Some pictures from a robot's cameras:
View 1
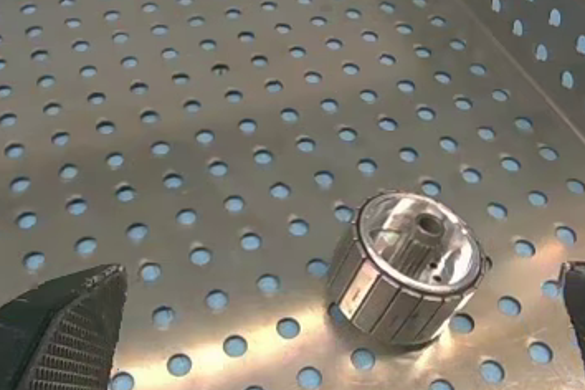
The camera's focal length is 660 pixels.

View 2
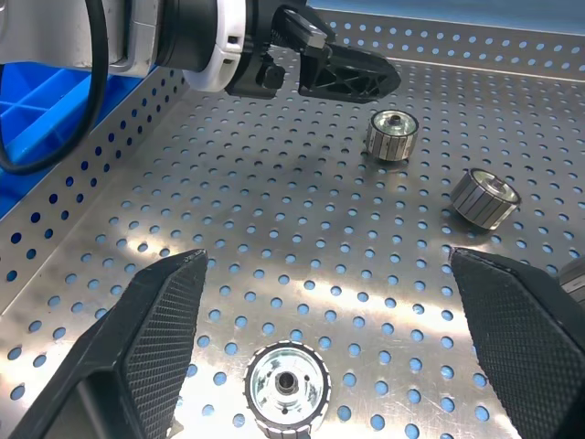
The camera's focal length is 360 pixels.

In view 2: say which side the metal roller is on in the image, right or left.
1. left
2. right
2
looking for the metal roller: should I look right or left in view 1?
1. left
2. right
2
